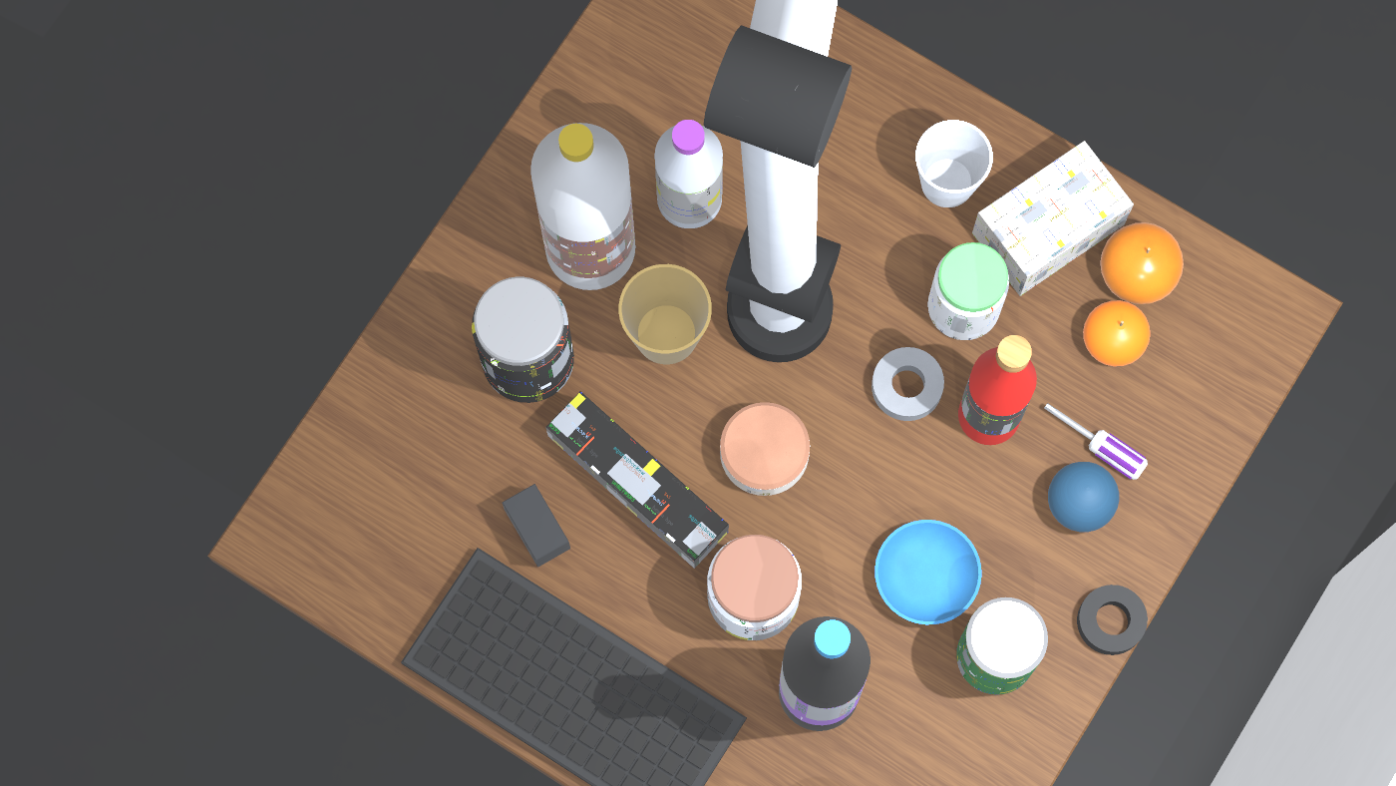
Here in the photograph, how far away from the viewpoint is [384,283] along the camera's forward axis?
12.052 ft

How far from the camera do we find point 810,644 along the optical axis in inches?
94.76

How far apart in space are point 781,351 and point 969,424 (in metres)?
0.192

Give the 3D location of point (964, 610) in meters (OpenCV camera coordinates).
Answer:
(0.250, 0.204, 2.627)

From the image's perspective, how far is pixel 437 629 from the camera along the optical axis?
2631 millimetres

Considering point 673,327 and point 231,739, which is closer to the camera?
point 673,327

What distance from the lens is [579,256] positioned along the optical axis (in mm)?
2626

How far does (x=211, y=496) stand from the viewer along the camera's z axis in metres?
3.603

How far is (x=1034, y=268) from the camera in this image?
2665 mm

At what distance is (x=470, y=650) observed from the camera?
8.616 ft

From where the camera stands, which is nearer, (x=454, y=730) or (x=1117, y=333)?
(x=1117, y=333)

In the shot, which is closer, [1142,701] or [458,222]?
[458,222]

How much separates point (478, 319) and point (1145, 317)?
636 millimetres

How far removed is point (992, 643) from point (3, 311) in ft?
5.462

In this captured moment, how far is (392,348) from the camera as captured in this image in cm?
271.7

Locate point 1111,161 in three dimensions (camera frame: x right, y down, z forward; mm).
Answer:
(546, -307, 3712)

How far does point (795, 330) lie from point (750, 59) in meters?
0.731
